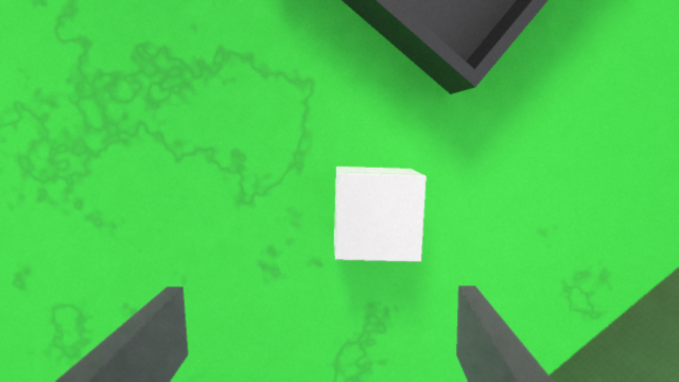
1. At what distance from the camera does point x=167, y=178 appear?
about 20.9 cm
2. the depth at point x=576, y=127?
about 21.0 cm
3. whats closer to the camera point x=367, y=88 or the block seen at x=379, y=213
the block seen at x=379, y=213
4. distance camera point x=164, y=12
about 19.9 cm
5. Distance of point x=115, y=231 from the lens?
about 21.1 cm
6. Estimate the camera's range to point x=286, y=85.
about 20.4 cm
7. How much distance separates the camera from point x=232, y=195?
about 21.0 cm
